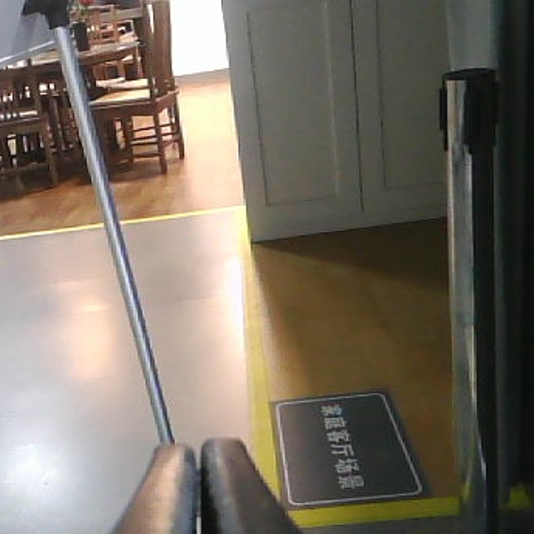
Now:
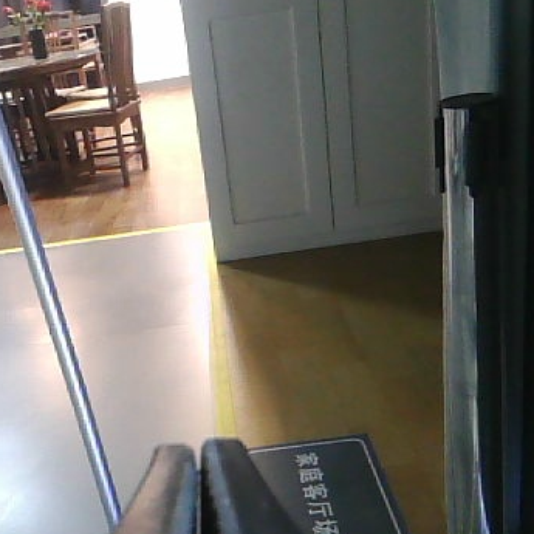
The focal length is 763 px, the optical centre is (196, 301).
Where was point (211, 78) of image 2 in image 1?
[248, 66]
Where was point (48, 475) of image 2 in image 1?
[96, 424]
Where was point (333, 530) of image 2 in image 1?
[353, 467]
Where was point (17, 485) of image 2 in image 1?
[68, 431]
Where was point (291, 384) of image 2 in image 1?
[318, 348]
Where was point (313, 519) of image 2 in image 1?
[336, 457]
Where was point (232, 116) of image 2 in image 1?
[268, 103]
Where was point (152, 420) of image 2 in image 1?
[190, 377]
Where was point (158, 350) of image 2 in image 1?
[195, 319]
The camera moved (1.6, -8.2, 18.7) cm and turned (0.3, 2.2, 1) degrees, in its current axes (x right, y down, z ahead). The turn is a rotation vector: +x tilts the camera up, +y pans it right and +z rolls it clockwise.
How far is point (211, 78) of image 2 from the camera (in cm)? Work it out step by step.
In image 1: (248, 66)
Lens distortion: small
Corrected for the turn = (248, 66) rotated by (-0.3, -2.2, -1) degrees = (215, 70)
Disparity in y = 70 - 78 = -8 px, too small to triangulate
Depth by eye ≈ 271.2 cm
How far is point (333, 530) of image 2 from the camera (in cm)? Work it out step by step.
In image 1: (353, 467)
Lens distortion: small
Corrected for the turn = (353, 467) rotated by (-0.3, -2.2, -1) degrees = (326, 467)
Disparity in y = 467 - 530 = -63 px
Pixels from centre = 467 - 301 = 166 px
Depth = (focal length · move down - pixels from centre · move ahead) / disparity = (763 · (-8.2) - 166 · 18.7) / (-63) = (-6256.6 - 3104.2) / (-63) = -9360.8 / (-63) = 148.6 cm
